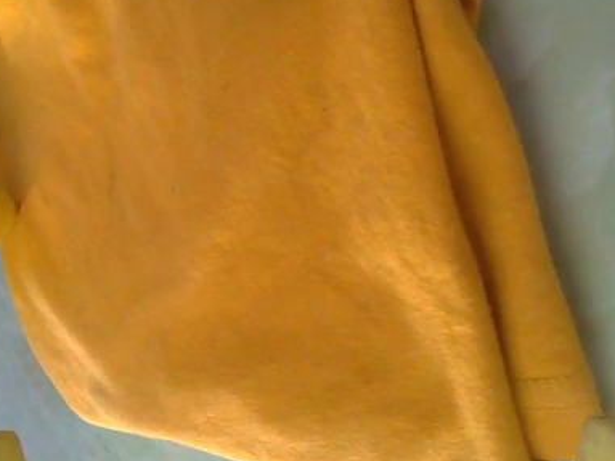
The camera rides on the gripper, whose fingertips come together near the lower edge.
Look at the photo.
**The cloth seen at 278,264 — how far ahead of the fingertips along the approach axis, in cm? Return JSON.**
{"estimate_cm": 7.0}

